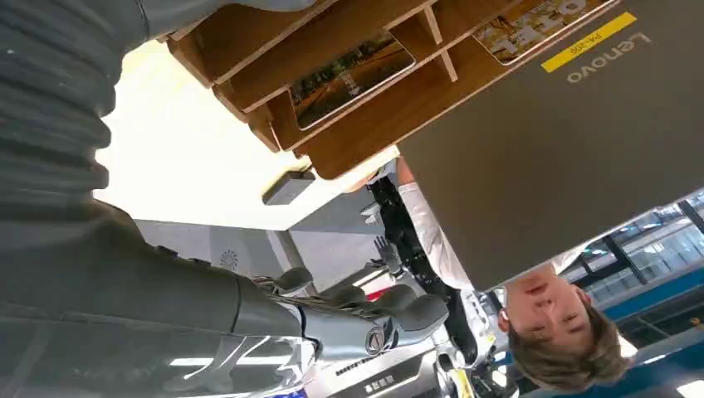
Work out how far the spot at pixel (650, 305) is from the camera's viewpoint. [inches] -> That's 179.2 in.
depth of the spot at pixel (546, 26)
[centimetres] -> The camera is 15.3 cm from the spot at pixel (546, 26).
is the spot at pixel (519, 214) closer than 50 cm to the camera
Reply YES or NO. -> YES
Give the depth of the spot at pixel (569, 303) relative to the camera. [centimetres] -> Depth: 67.8 cm.
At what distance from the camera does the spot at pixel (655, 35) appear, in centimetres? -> The depth is 26.7 cm.
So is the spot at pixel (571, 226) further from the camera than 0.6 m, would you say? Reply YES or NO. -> NO
